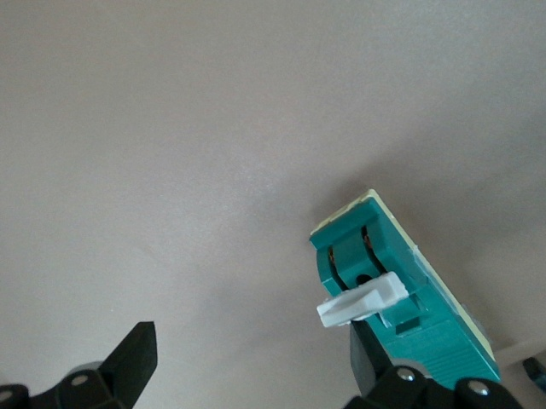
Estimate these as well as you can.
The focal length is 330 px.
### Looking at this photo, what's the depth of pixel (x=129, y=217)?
Approximately 26.8 cm.

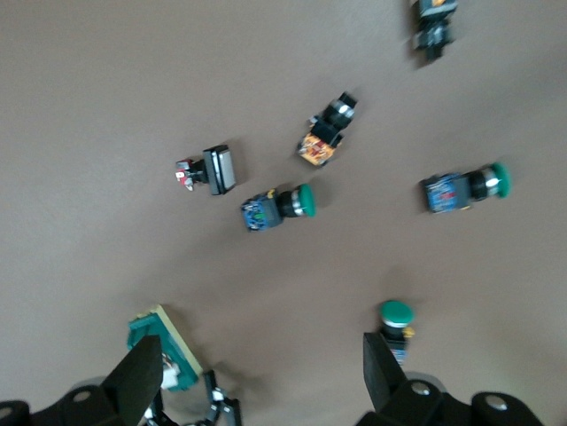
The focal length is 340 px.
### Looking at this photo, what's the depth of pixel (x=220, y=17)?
Approximately 34.3 cm.

